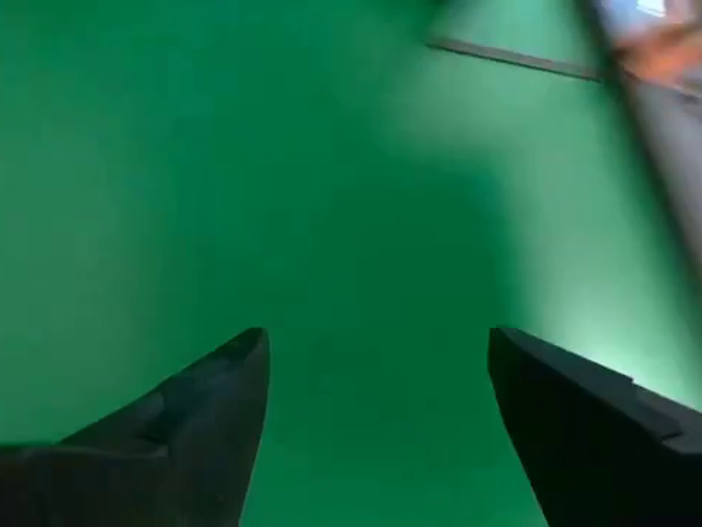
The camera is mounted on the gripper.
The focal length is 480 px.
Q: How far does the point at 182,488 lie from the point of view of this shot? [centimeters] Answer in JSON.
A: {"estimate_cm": 6.1}
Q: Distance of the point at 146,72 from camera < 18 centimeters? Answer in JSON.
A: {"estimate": false}
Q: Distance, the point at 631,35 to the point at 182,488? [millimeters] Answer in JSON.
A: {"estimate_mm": 544}
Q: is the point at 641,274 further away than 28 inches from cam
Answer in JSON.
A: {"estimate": false}
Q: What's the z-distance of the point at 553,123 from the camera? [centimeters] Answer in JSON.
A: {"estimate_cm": 38.5}
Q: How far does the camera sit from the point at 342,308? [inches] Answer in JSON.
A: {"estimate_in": 9.6}
